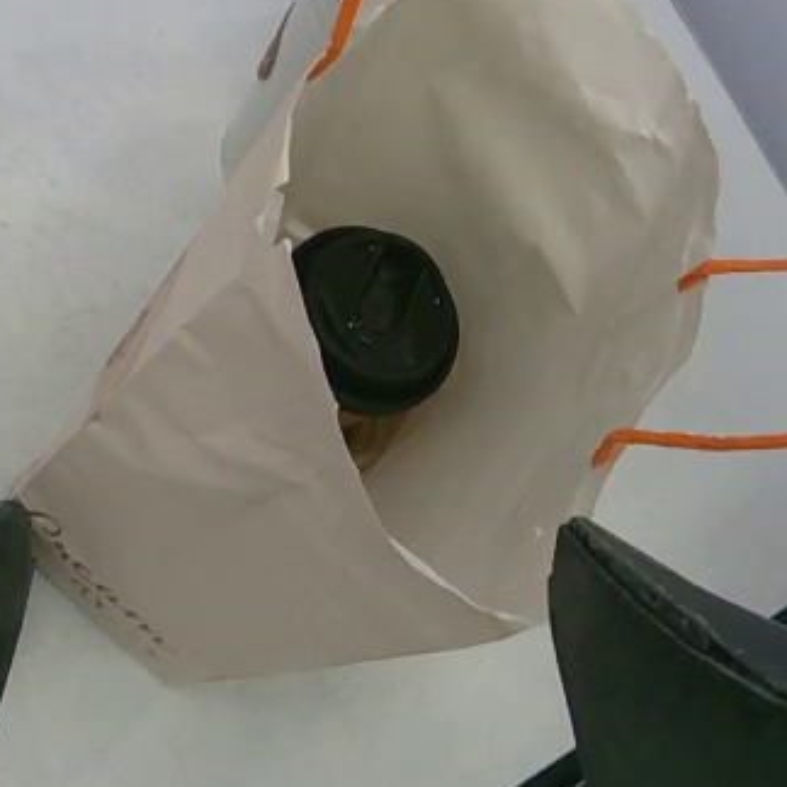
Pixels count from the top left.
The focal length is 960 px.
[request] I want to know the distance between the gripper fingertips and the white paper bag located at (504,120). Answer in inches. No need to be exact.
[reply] 11 in.
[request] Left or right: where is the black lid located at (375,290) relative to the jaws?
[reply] Right.
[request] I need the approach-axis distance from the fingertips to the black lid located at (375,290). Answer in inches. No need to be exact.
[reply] 9 in.
